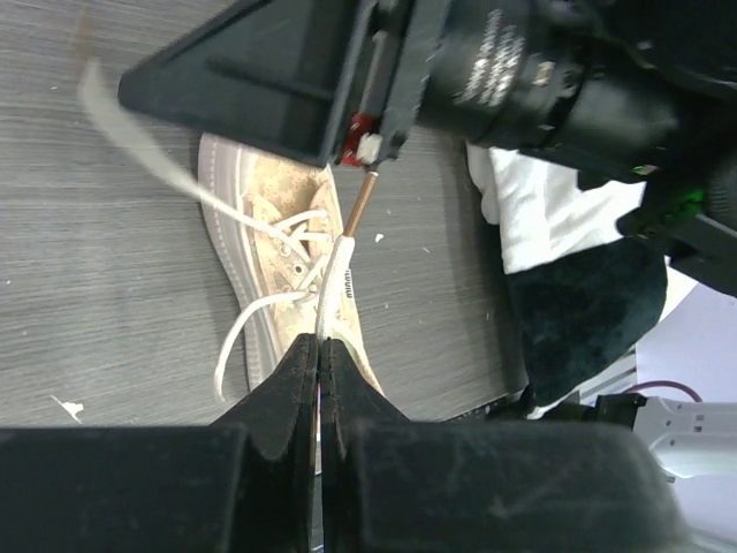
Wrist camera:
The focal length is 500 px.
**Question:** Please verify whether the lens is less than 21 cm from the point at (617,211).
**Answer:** no

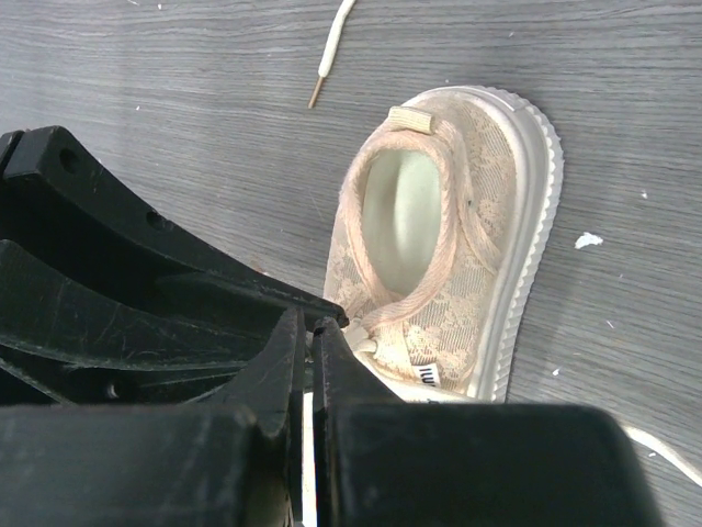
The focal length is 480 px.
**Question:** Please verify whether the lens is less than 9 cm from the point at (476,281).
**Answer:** no

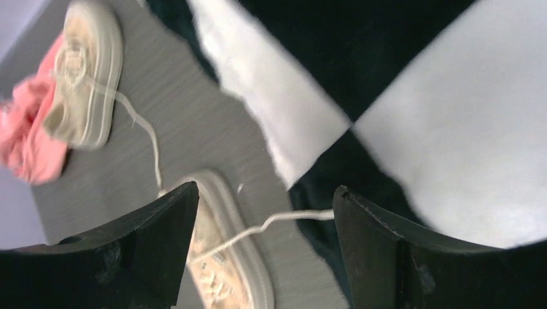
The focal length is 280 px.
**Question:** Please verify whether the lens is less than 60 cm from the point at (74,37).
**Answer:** yes

